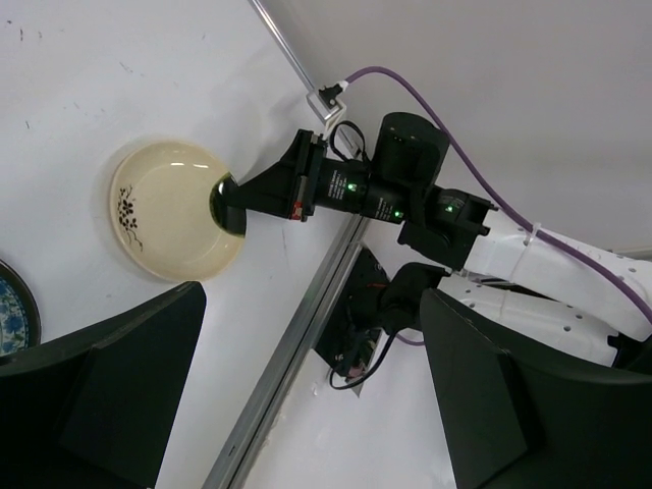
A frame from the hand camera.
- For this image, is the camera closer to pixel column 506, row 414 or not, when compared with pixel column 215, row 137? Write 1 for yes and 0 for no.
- 1
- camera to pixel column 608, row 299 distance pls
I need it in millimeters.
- Around 376 mm.
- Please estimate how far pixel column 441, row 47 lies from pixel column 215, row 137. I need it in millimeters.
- Around 344 mm.
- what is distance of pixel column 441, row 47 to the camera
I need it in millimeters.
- Around 564 mm.
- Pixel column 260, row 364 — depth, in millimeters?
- Around 479 mm.
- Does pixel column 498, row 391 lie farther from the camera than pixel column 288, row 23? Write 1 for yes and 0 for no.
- 0
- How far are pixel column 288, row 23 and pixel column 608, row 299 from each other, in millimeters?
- Around 563 mm.
